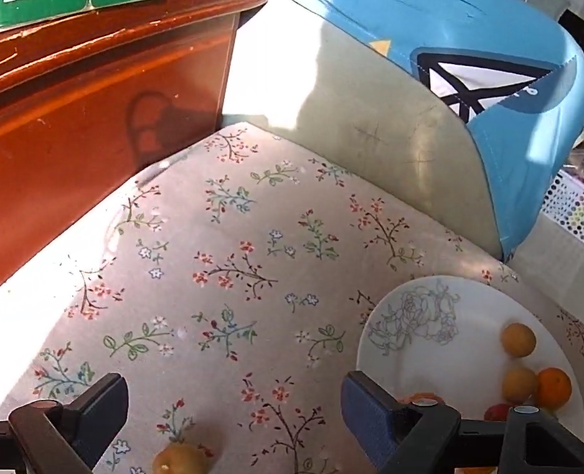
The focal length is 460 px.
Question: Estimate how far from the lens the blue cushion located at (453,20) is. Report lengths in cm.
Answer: The camera is 32.6 cm from the blue cushion located at (453,20).

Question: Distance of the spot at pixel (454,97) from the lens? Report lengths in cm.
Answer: The spot at pixel (454,97) sits about 35.5 cm away.

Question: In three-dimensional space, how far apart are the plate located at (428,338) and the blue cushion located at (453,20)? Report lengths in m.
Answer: Close to 0.246 m.

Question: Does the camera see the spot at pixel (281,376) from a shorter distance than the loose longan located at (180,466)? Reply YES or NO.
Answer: NO

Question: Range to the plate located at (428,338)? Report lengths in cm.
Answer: About 32.7 cm from the camera.

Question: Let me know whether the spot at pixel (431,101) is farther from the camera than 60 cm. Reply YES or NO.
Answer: NO

